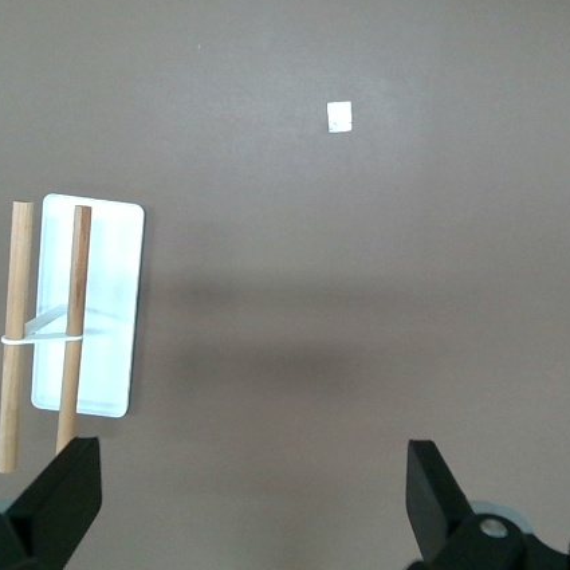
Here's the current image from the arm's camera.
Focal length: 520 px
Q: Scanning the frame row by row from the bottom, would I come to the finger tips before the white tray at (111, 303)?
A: yes
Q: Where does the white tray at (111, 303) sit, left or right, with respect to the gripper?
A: left
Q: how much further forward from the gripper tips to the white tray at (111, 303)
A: roughly 16 inches
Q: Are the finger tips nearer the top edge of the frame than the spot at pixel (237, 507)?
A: yes
